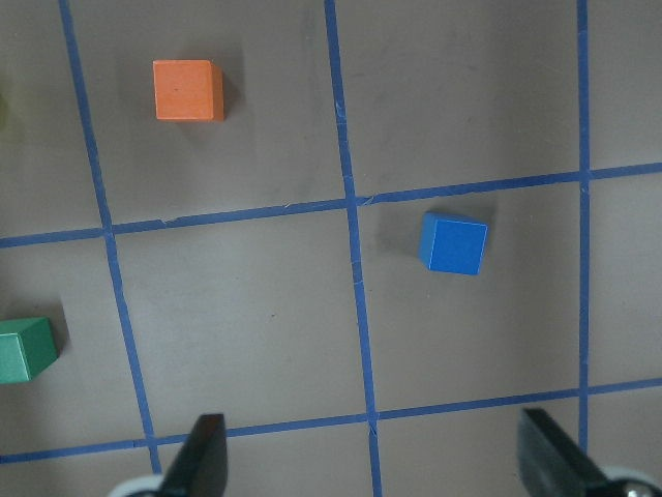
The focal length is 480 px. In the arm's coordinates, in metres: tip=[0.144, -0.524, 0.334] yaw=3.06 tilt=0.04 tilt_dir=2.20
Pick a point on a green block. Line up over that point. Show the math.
Green block: pixel (28, 352)
Spot straight below the gripper: (337, 258)
Gap right in the image ≈ -0.303 m
Gap up in the image ≈ -0.076 m
Image right, in the arm's axes = (cos(yaw), sin(yaw)) = (cos(3.06), sin(3.06)) = (-0.997, 0.082)
Image up, in the arm's axes = (-sin(yaw), cos(yaw)) = (-0.082, -0.997)
Move = gap right × image right + gap up × image up = -0.303 × (-0.997, 0.082) + (-0.076) × (-0.082, -0.997) = (0.308, 0.051) m
New position = tip + move = (0.144, -0.524) + (0.308, 0.051) = (0.452, -0.473) m
Length of the move = √(0.308² + 0.051²) = 0.312 m
Lined up before the move (within 0.02 m)? 0.312 ≥ 0.02, so no
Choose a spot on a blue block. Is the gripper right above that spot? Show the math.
Blue block: pixel (451, 247)
Spot straight below the gripper: (337, 258)
Gap right in the image ≈ 0.106 m
Gap up in the image ≈ 0.015 m
Image right, in the arm's axes = (cos(yaw), sin(yaw)) = (cos(3.06), sin(3.06)) = (-0.997, 0.082)
Image up, in the arm's axes = (-sin(yaw), cos(yaw)) = (-0.082, -0.997)
Move = gap right × image right + gap up × image up = 0.106 × (-0.997, 0.082) + 0.015 × (-0.082, -0.997) = (-0.107, -0.006) m
New position = tip + move = (0.144, -0.524) + (-0.107, -0.006) = (0.037, -0.530) m
Length of the move = √((-0.107)² + (-0.006)²) = 0.107 m
Lined up (within 0.02 m)? 0.107 ≥ 0.02, so no
